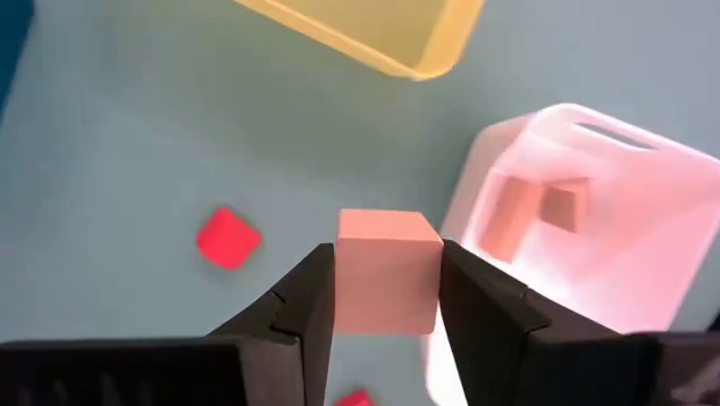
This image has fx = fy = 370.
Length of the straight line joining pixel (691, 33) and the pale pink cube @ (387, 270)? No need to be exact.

13 in.

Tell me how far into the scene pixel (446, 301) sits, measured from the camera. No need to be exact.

4 in.

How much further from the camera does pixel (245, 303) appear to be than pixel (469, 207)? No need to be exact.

2 in.

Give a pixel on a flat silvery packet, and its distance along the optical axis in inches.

Not in frame.

